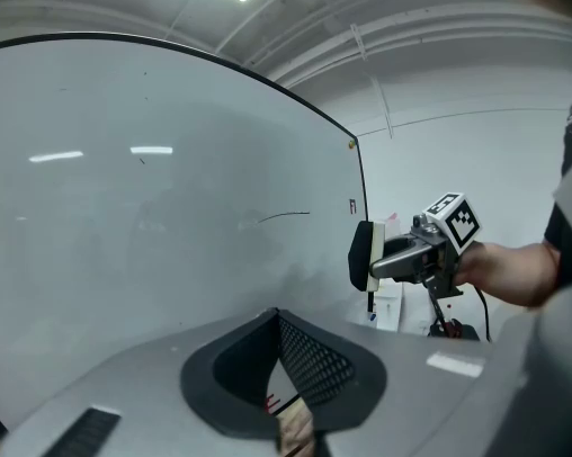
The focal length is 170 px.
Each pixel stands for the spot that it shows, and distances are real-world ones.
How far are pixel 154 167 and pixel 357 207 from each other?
675mm

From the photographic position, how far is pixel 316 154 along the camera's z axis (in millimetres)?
491

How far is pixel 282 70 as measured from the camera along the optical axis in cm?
132.7

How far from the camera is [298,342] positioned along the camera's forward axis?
0.08m

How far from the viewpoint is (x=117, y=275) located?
16.3cm

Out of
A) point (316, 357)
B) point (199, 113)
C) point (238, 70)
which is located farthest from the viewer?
point (238, 70)

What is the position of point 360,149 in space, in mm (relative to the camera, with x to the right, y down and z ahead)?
(721, -750, 1477)

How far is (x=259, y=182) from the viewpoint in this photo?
33.8cm

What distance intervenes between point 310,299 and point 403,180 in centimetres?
140.1

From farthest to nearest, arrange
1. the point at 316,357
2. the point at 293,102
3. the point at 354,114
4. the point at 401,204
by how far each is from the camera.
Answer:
the point at 354,114, the point at 401,204, the point at 293,102, the point at 316,357

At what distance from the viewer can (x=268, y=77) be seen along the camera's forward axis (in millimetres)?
1422

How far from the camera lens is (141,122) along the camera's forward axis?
0.18m

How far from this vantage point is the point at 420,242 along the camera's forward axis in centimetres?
23.5

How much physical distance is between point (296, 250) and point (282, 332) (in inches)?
12.14

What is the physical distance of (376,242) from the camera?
0.24 m

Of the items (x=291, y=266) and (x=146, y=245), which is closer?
(x=146, y=245)

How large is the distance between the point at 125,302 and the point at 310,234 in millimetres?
406

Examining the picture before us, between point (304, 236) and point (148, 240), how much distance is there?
0.33 m

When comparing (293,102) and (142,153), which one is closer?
(142,153)

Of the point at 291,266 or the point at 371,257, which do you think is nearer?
the point at 371,257

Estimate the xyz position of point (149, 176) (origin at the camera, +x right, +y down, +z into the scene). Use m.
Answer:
(-0.199, -0.077, 0.198)

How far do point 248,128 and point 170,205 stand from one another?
0.23 m

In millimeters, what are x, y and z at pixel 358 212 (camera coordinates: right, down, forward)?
(300, -66, 678)
